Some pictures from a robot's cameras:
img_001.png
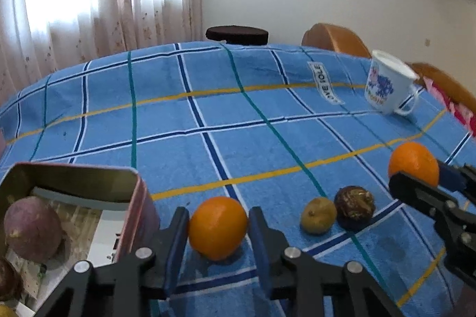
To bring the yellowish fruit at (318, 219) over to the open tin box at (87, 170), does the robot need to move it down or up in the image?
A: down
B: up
B
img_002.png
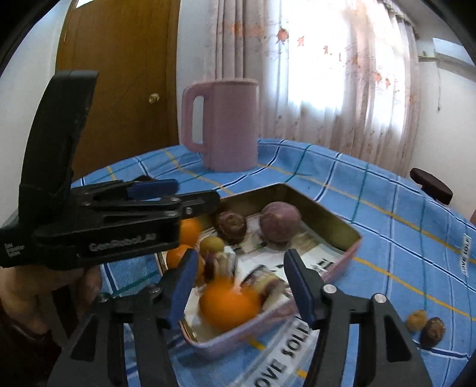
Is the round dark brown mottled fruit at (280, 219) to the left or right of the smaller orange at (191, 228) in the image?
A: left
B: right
B
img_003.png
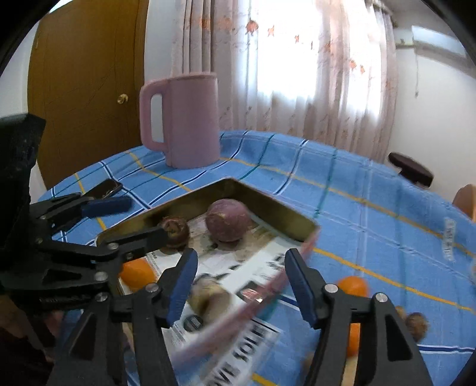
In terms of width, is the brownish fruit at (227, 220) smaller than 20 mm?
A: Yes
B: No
B
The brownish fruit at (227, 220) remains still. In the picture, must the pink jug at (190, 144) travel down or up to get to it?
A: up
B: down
B
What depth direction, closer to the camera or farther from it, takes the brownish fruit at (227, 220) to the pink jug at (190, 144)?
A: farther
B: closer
A
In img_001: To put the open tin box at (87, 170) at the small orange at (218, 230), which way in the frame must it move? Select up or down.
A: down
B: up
A
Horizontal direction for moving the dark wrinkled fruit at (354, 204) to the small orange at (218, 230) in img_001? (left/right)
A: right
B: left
B
